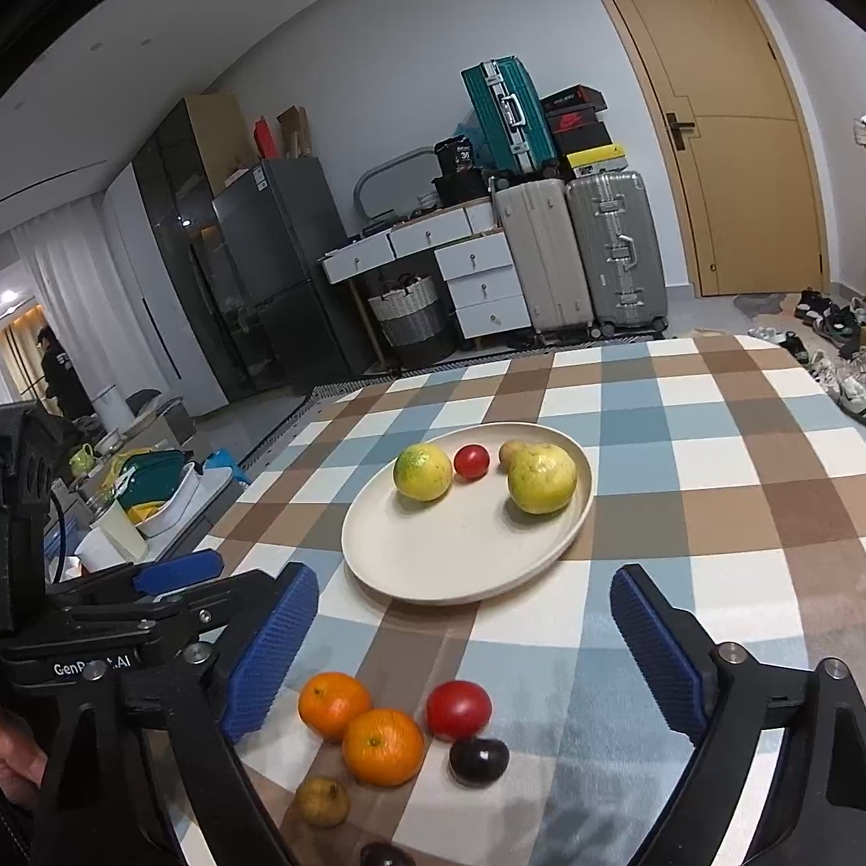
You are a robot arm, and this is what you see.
Operator: Where along the depth axis is the yellow citrus at pixel (541, 477), counting from the camera?
a: 1114 mm
b: 270 mm
c: 549 mm
Robot: b
Operator: How far away from the viewer does the green-yellow citrus at pixel (422, 471) sit?
a: 58 mm
b: 184 mm
c: 326 mm
d: 104 mm
Robot: c
Operator: Work out which of the cream plate and the tomato is closer to the camera.
a: the cream plate
b: the tomato
Robot: b
Operator: From where the camera stands, is the dark plum or the small red fruit at pixel (470, 460) closer?
a: the dark plum
b: the small red fruit
Robot: a
Operator: How wide does the hand have to open to take the yellow citrus at pixel (541, 477)?
a: 79 mm
b: 47 mm
Robot: b
Operator: How far into the scene is the small brown fruit at pixel (324, 801), counting from the camera?
a: 136 mm
b: 71 mm
c: 37 mm
d: 260 mm
Robot: a
